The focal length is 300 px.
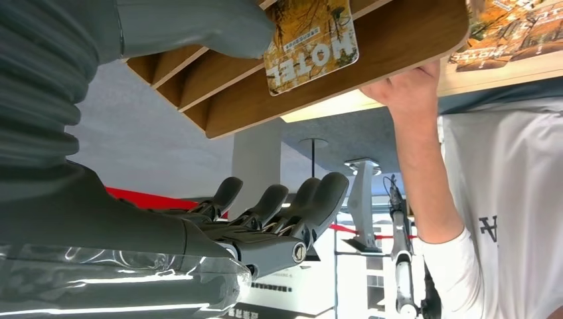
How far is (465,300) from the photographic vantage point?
1.683 feet

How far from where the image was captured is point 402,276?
1649 millimetres

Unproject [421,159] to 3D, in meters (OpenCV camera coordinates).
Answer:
(0.203, 0.002, 0.430)

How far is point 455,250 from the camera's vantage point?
0.497 metres

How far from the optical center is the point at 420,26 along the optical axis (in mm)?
135

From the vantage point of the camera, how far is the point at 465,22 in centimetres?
12.0

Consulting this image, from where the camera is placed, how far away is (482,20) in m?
0.283

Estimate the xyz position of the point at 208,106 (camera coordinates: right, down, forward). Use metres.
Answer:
(-0.060, -0.043, 0.248)

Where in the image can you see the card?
[309, 44]

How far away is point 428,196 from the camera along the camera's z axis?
1.499 feet

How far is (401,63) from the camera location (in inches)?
5.46
